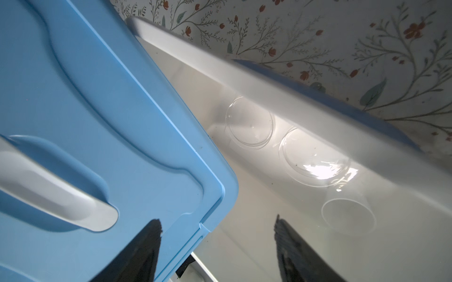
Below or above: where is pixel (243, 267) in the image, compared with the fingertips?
below
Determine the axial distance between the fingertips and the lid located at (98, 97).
about 1.9in
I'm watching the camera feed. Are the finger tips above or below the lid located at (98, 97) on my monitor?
below
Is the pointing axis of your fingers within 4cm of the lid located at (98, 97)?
no
